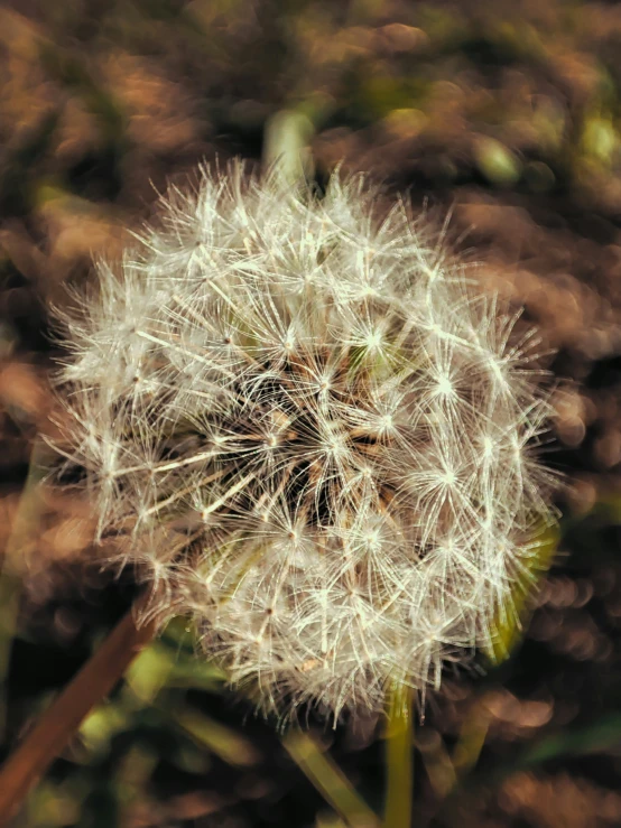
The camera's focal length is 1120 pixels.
depth of the dandelion seed @ (x=306, y=437) ... 8cm
depth at the surface at (x=369, y=536) ... 8cm
the surface at (x=406, y=313) distance from viewpoint ... 9cm
camera range to the surface at (x=255, y=380) ... 8cm
estimated depth of the surface at (x=307, y=272) ... 8cm
